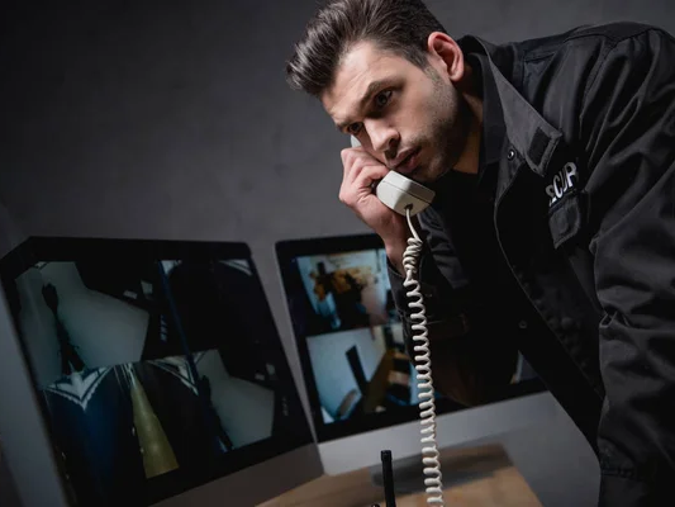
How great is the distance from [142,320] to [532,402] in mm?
1055

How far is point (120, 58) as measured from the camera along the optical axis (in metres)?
1.96

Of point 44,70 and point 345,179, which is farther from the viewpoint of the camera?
point 44,70

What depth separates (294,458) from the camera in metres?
1.33

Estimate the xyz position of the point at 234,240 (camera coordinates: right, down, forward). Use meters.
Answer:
(-0.33, -0.04, 2.04)

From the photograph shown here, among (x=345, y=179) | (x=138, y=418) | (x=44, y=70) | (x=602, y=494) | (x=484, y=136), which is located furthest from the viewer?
(x=44, y=70)

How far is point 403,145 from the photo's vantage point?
1.33 m

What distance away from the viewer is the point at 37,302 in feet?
3.04

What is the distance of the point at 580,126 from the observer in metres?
1.04

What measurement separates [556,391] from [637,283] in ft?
2.04

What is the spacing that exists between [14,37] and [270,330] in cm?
119

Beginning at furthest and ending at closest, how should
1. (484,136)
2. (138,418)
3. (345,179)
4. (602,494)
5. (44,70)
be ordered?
(44,70) > (345,179) > (484,136) > (138,418) > (602,494)

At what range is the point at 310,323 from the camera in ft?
4.95

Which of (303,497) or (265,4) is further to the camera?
(265,4)

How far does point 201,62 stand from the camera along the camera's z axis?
206 cm

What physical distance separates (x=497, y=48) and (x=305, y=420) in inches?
34.9

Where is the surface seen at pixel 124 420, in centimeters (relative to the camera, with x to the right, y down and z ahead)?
(-34, 27, 102)

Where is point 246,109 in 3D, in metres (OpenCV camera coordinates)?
(-0.30, -0.48, 2.11)

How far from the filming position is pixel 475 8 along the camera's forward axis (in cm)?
219

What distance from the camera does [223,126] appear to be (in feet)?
6.83

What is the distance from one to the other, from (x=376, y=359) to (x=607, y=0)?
147 centimetres

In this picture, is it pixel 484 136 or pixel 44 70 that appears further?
pixel 44 70

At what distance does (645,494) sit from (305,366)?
0.80 metres
